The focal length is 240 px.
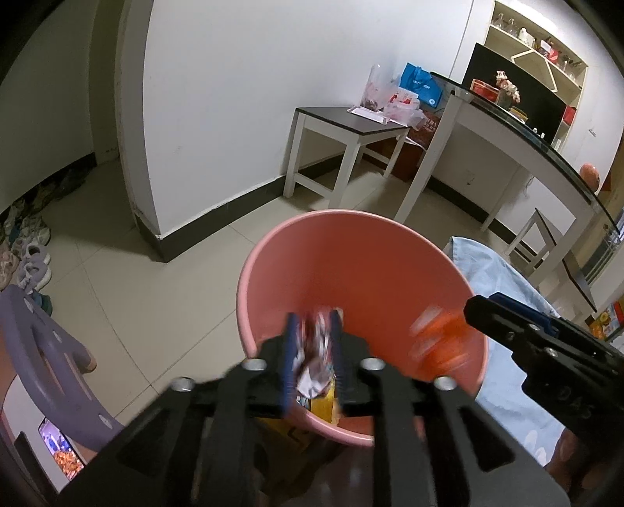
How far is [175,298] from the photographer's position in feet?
2.154

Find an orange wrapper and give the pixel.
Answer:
[441,339]

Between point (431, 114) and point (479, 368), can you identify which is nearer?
point (479, 368)

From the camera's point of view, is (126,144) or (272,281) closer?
(272,281)

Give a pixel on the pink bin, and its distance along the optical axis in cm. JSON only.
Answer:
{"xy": [363, 242], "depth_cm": 26.8}

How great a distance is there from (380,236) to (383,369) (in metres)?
0.203

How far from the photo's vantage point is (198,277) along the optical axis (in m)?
0.732

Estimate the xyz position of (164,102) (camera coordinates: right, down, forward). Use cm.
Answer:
(-36.9, -38.4, 41.6)

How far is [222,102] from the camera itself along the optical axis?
1.865ft

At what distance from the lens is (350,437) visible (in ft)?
0.334

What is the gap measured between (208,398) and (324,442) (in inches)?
11.86

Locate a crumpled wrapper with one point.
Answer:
[316, 363]

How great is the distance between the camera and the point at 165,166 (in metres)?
0.545

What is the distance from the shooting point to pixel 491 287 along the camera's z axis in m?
0.270

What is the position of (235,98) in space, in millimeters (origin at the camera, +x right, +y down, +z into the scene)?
(-239, -492, 594)

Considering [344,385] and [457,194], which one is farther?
[457,194]

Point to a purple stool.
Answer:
(47, 351)

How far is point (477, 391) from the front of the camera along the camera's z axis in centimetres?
13.4

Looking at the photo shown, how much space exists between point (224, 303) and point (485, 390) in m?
0.691

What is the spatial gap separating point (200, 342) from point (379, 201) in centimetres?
120.9

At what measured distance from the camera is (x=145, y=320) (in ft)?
1.892
